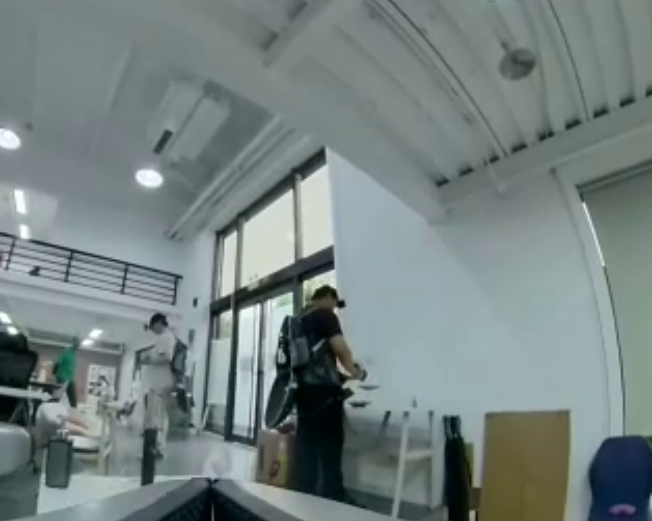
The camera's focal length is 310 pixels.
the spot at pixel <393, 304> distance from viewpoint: 3.09 m
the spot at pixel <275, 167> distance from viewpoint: 5.08 m
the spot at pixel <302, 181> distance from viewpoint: 5.13 m
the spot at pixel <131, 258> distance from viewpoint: 5.62 m
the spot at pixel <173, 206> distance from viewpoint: 6.30 m
